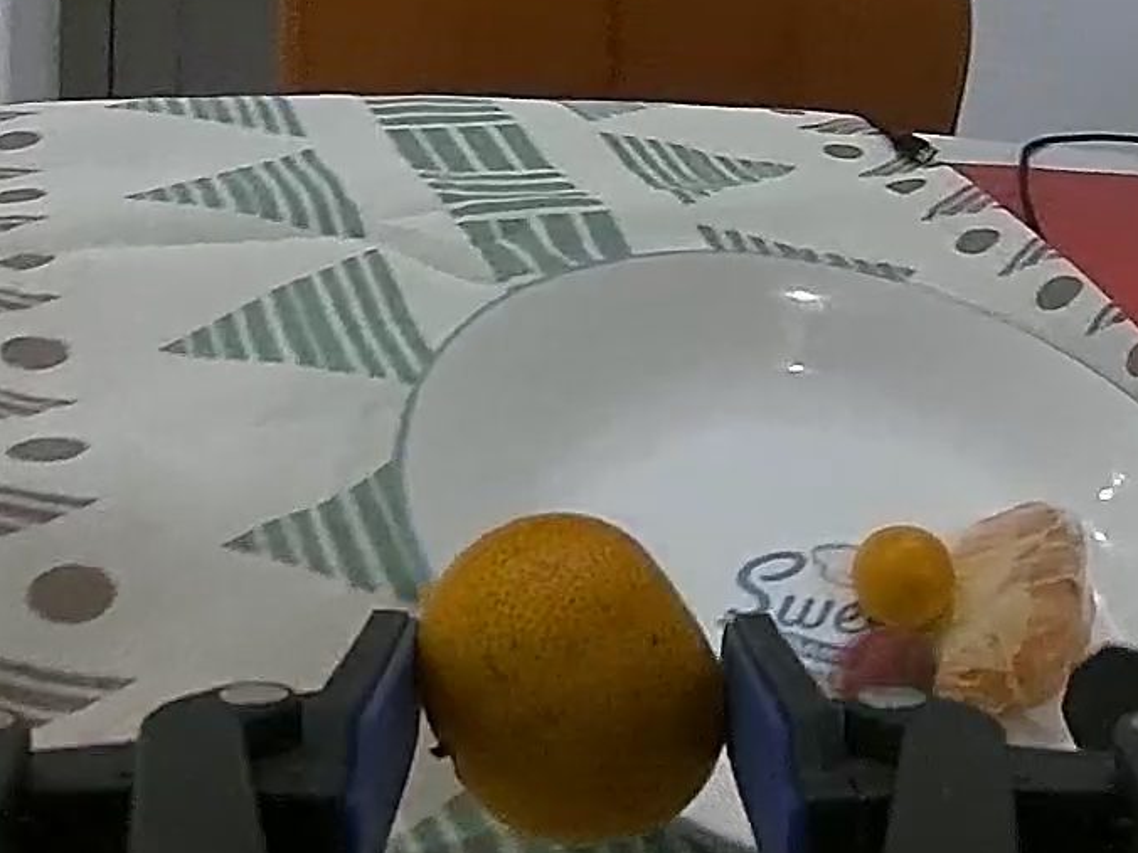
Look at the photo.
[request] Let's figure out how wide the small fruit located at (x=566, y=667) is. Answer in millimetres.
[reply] 31
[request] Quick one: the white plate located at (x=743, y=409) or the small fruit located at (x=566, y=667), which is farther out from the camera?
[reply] white plate
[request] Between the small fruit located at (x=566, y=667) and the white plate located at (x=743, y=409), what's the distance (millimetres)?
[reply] 201
